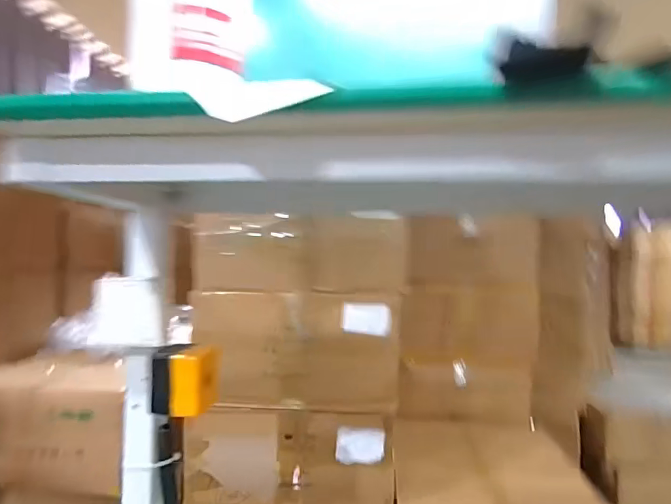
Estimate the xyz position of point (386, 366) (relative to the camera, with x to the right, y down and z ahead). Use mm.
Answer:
(122, 275, 1086)

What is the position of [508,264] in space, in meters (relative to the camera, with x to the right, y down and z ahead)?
(0.627, 0.046, 1.632)

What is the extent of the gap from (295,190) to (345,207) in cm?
12.4

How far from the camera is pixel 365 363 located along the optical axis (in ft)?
3.563

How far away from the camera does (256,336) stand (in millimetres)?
1069

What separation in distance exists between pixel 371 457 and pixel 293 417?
0.209 m

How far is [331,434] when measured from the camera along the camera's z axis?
1.093 meters

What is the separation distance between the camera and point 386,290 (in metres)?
1.081

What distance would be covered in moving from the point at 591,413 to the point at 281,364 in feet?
5.840

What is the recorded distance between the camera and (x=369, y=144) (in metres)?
1.041

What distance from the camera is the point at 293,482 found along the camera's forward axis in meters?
1.096

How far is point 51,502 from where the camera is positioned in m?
1.141

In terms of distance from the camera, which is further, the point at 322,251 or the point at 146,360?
the point at 322,251

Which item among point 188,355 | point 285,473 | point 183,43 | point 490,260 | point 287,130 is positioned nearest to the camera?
point 183,43

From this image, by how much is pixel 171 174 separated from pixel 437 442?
1.465 meters

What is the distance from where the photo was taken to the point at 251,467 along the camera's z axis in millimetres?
1111

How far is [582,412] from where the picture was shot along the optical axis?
2.143 metres

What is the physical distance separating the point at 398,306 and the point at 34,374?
0.992m

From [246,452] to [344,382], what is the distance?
300 mm

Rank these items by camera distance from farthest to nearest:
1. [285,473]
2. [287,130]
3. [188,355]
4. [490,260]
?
[490,260] > [285,473] > [287,130] > [188,355]

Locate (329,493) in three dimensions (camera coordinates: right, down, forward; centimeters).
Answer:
(-1.5, 58.7, 109.7)

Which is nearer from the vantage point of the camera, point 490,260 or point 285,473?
point 285,473

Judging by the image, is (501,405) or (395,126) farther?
(501,405)
